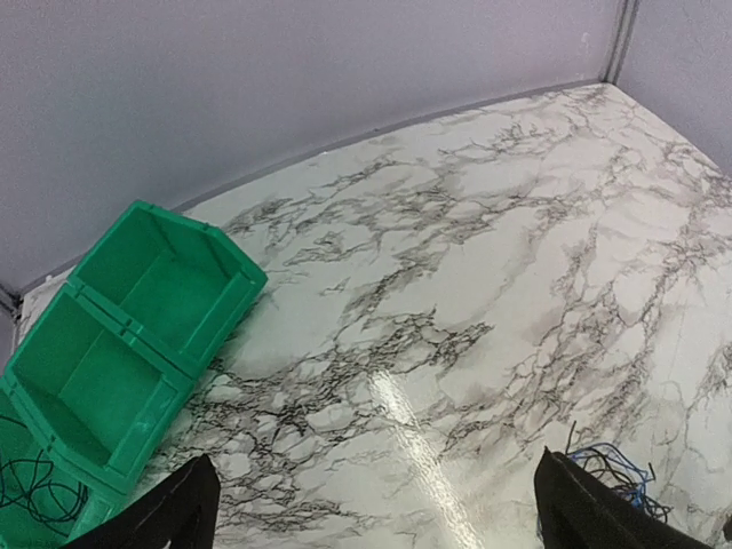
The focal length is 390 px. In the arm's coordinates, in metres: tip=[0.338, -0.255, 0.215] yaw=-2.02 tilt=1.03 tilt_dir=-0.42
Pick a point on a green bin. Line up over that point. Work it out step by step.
Green bin: pixel (166, 273)
Spot straight below the gripper: (392, 505)
Gap right in the picture ≈ -0.252 m
Gap up in the picture ≈ 0.230 m
Picture right, in the arm's axes = (cos(yaw), sin(yaw)) = (cos(-2.02), sin(-2.02)) = (-0.434, -0.901)
Picture up, in the arm's axes = (-sin(yaw), cos(yaw)) = (0.901, -0.434)
Move = gap right × picture right + gap up × picture up = -0.252 × (-0.434, -0.901) + 0.230 × (0.901, -0.434) = (0.317, 0.127) m
New position = tip + move = (0.338, -0.255) + (0.317, 0.127) = (0.655, -0.128) m
Length of the move = √(0.317² + 0.127²) = 0.341 m
Lined up to begin with (within 0.02 m)? 0.341 ≥ 0.02, so no
